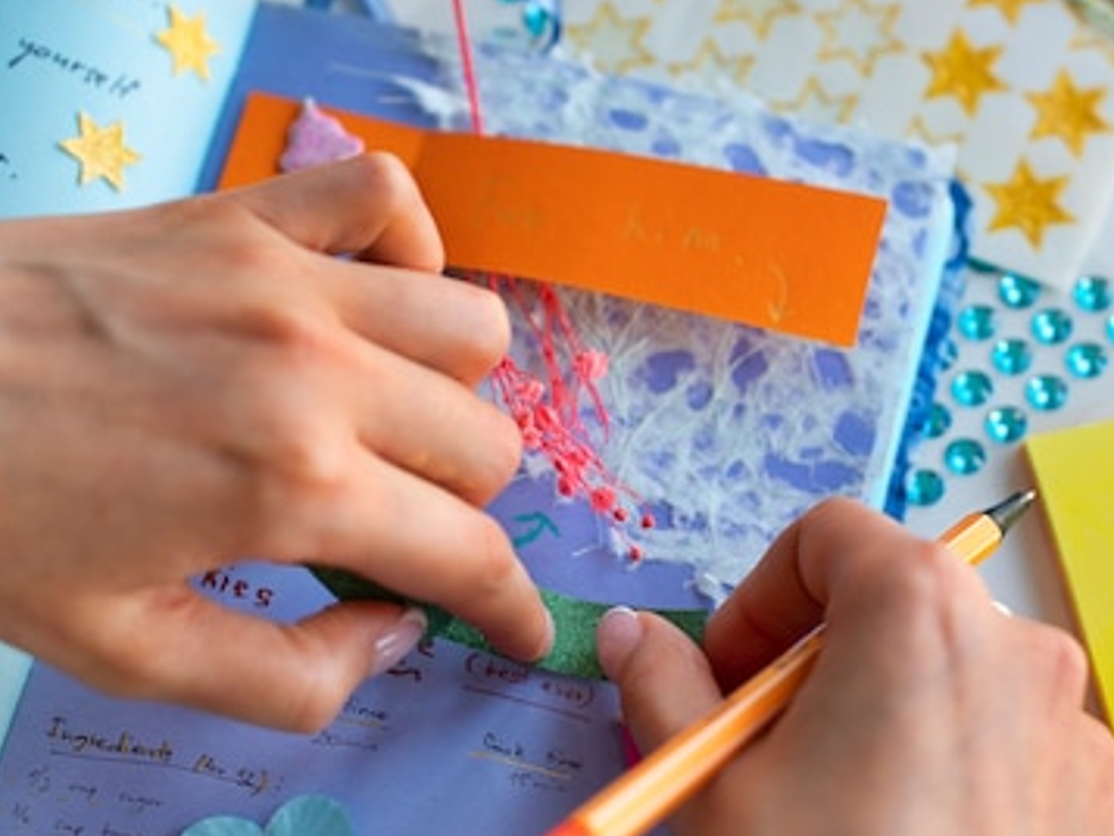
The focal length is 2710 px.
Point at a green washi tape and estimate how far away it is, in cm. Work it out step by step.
Position in the image: (557, 606)
Opposite edges: (310, 569), (697, 641)
Size in the image = √((697 - 310)² + (641 - 569)²) = 394 px
Real size ≈ 9.2 cm
Depth = focal length · real size / size in the image = 2710 · 9.2 / 394 = 63.3 cm
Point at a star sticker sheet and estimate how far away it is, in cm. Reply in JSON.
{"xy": [872, 29], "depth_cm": 72.2}
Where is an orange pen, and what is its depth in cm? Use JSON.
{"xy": [669, 775], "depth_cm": 54.6}
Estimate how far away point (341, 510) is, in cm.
56.0
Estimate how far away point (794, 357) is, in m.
0.671
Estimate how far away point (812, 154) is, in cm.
69.4
